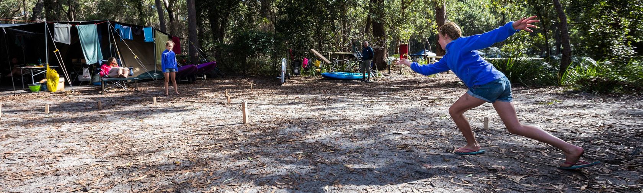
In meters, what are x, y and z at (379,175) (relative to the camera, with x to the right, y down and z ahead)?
(0.50, 0.69, 3.37)

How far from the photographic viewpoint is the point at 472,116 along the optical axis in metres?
6.28

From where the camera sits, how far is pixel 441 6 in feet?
60.6

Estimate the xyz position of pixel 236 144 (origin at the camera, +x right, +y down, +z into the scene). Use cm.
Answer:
(-100, 57, 459)

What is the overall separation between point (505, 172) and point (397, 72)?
1586 centimetres

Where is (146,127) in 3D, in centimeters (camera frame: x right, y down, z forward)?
(-259, 46, 577)

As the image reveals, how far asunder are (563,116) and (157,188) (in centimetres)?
601

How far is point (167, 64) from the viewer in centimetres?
984

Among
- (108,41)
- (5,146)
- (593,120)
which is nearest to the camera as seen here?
(5,146)

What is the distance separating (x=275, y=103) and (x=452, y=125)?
411 centimetres

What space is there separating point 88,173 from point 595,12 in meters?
14.2

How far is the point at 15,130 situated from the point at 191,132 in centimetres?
272

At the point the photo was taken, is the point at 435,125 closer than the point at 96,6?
Yes

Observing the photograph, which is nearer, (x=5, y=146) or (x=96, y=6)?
(x=5, y=146)

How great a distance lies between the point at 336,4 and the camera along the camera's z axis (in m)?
16.9

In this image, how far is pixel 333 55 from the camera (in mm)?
17359

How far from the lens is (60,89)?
38.4 feet

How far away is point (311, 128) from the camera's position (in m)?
5.52

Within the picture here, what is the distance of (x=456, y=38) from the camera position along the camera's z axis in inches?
142

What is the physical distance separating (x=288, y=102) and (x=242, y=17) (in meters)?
13.9

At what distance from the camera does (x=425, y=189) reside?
119 inches

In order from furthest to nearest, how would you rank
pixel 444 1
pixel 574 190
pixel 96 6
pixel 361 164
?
pixel 96 6, pixel 444 1, pixel 361 164, pixel 574 190

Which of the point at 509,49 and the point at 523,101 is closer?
the point at 523,101
